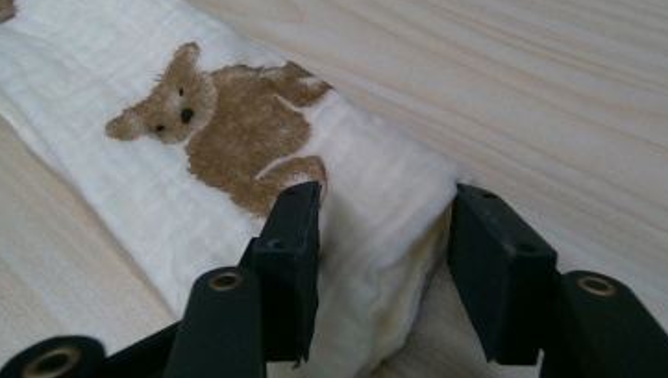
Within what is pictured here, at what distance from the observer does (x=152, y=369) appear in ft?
0.203

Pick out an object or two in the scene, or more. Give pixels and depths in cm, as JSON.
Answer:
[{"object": "cloth", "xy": [139, 102], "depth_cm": 13.3}]

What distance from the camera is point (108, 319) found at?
0.381 ft

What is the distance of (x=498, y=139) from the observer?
0.127 m

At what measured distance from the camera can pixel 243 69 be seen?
12.6 centimetres

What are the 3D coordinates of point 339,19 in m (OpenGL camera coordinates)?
(0.002, 0.068, -0.162)

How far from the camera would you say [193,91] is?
0.127 m

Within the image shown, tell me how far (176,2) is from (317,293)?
0.423 ft

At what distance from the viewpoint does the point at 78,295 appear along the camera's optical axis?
12.1 centimetres

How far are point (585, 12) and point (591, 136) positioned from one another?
0.057 meters

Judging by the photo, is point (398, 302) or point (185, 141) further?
point (185, 141)

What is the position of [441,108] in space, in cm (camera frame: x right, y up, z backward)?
(3.7, 2.7, -13.5)

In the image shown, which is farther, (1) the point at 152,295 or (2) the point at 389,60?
(2) the point at 389,60

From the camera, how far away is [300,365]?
0.085 meters

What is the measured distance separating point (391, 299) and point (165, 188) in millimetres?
67

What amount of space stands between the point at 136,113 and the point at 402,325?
0.341 feet

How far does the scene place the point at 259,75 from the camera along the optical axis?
12.3 cm

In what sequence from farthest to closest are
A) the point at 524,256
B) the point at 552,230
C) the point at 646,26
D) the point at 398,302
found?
the point at 646,26 → the point at 552,230 → the point at 398,302 → the point at 524,256
